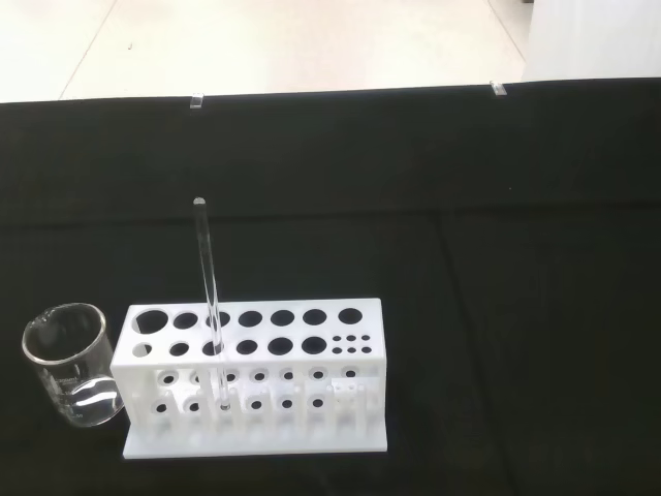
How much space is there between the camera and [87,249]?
76.8 centimetres

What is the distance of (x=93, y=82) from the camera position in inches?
98.28

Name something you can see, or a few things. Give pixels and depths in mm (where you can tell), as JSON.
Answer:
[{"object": "rack", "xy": [253, 377], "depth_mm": 591}, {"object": "beaker", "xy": [71, 364]}, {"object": "rod", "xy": [209, 300], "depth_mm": 487}]

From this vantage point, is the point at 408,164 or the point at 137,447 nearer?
the point at 137,447

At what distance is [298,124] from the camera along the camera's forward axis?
3.238 feet

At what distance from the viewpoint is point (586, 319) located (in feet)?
2.193

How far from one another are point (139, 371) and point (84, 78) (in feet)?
7.536

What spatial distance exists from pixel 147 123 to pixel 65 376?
1.853ft

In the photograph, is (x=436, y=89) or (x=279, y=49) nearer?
(x=436, y=89)

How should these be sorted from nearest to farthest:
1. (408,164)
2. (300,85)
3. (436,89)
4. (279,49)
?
(408,164)
(436,89)
(300,85)
(279,49)

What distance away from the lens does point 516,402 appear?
1.940ft

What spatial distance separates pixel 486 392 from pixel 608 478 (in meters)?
0.123

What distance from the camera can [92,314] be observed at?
557mm

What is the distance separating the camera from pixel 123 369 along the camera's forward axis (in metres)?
0.522

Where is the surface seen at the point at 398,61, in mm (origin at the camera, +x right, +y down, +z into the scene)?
(264, -769, 2595)

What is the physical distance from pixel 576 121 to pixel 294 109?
441 millimetres

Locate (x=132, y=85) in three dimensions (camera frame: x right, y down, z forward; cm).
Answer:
(-78.2, -63.8, 247.5)

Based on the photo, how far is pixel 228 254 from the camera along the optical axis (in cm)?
75.6
